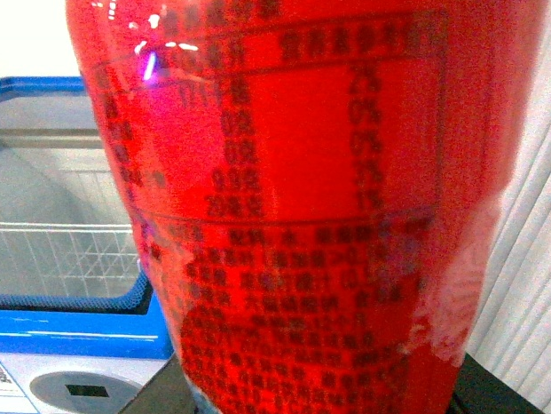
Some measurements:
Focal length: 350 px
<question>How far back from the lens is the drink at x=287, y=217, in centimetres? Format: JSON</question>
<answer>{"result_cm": 5.0}</answer>
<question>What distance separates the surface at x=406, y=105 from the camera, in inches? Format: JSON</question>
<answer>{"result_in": 1.9}</answer>
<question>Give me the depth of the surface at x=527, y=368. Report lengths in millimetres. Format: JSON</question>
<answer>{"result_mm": 542}</answer>
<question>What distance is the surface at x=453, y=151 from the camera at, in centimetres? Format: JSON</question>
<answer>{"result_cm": 5.5}</answer>
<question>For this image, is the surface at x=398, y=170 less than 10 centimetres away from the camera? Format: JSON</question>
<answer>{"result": true}</answer>
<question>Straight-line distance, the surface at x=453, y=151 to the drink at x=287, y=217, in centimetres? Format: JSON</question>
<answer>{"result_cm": 2.8}</answer>
